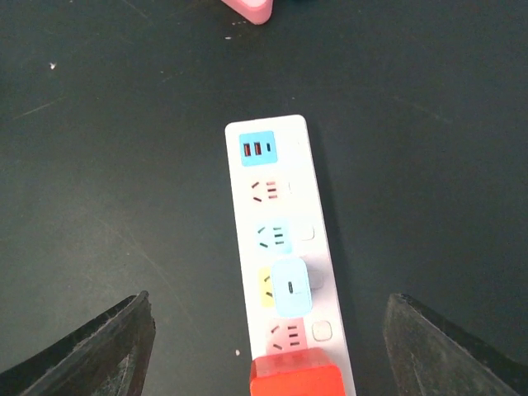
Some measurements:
Cropping in from just one edge, from which edge, top or bottom, would the light blue plug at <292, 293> survive longer than the red adapter block at <307, 373>? Answer: bottom
Would the red adapter block at <307, 373> have a smaller row number than the light blue plug in an image array where row 0 is the top? Answer: no
